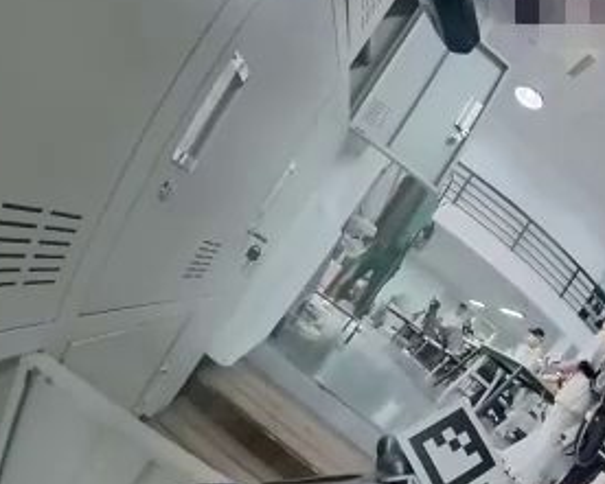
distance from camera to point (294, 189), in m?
0.688 m

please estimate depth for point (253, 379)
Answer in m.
1.098 m

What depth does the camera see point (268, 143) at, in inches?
17.4 in

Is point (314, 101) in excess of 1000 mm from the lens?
no

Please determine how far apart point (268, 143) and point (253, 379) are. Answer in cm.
90.9 cm

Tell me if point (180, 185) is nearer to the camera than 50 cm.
yes

